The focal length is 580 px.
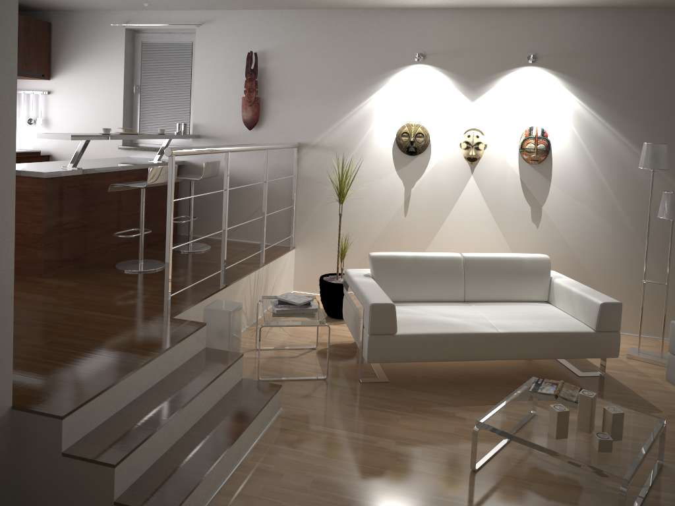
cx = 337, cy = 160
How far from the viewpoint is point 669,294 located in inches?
193

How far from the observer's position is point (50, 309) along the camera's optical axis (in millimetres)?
3588

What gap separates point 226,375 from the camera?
3.22m

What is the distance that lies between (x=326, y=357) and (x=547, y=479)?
1.76 m

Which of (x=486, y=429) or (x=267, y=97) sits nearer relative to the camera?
(x=486, y=429)

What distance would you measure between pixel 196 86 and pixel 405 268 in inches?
119

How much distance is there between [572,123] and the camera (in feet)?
16.5

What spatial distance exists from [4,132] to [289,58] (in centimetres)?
363

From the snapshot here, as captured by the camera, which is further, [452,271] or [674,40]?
[674,40]

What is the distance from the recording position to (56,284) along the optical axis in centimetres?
413

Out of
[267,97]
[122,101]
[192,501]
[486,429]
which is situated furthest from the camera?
[122,101]

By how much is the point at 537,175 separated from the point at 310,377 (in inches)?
106

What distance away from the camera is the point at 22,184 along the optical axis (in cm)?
427

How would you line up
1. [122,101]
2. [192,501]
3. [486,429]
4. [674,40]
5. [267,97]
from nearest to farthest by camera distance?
[192,501], [486,429], [674,40], [267,97], [122,101]

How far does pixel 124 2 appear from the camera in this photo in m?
5.74

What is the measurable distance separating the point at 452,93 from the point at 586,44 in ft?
3.95

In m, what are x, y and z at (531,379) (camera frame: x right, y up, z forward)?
(1.14, -1.28, 3.38)

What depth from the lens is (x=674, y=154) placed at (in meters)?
4.83

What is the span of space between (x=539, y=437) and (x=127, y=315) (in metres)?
2.42

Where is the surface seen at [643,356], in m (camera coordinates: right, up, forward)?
(2.34, -1.50, 4.40)

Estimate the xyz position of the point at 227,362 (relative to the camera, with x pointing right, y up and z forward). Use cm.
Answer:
(-63, -115, 330)

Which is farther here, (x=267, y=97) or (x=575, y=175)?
(x=267, y=97)

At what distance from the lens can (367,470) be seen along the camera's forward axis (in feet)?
9.27
